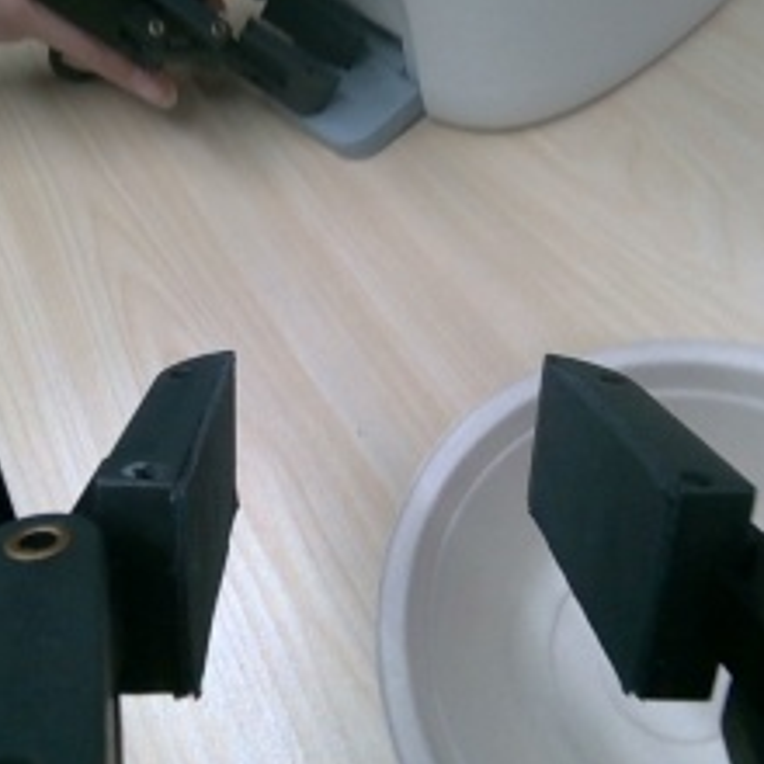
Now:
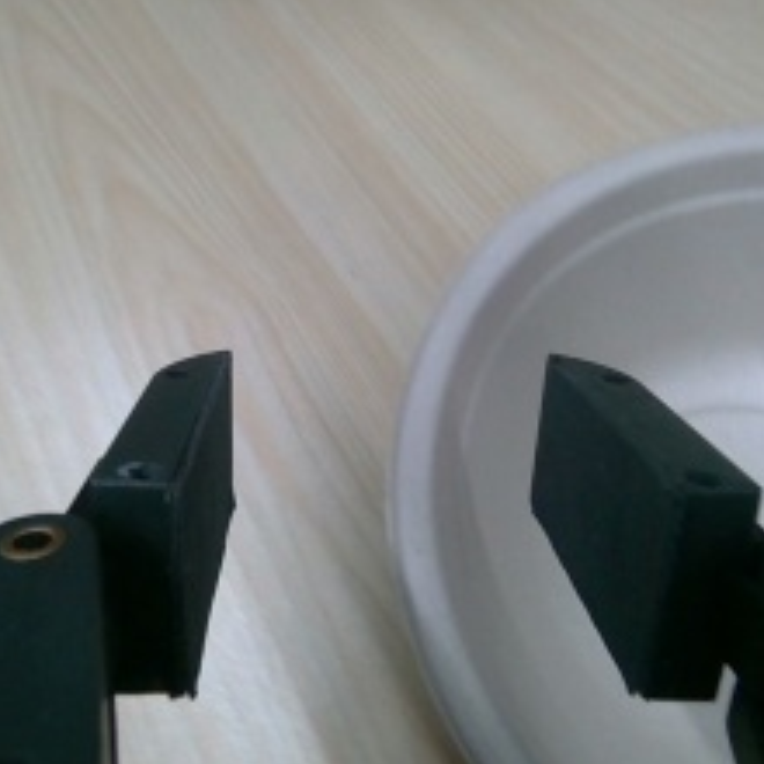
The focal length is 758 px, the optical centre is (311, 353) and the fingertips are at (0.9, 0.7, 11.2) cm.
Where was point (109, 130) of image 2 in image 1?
[166, 307]
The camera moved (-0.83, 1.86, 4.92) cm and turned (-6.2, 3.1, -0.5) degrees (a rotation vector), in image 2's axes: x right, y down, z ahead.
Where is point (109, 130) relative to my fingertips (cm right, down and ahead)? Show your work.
Same point in image 1: (166, 307)
Lens distortion: small
Corrected for the turn = (166, 307) rotated by (6.2, -3.1, 0.5) degrees = (122, 221)
Disparity in y = 221 − 130 = 91 px
Pixels from centre = 221 − 353 = -132 px
Depth = (focal length × move down − pixels from centre × move ahead) / disparity = (758 × 1.86 − (-132) × 4.92) / 91 = (1409.88 − (-649.44)) / 91 = 2059.32 / 91 = 22.6 cm
Right of the camera = (x − centre x) × depth / focal length = (109 − 311) × 22.6 / 758 = -6.0 cm
Down from the camera = (y − centre y) × depth / focal length = (130 − 353) × 22.6 / 758 = -6.6 cm
From the fingertips = (right, down, depth) − fingertips = (-6.0, -6.6, 22.6) − (0.9, 0.7, 11.2) = (-6.9, -7.3, 11.4) cm
Would closing now pinch that exact spot? no
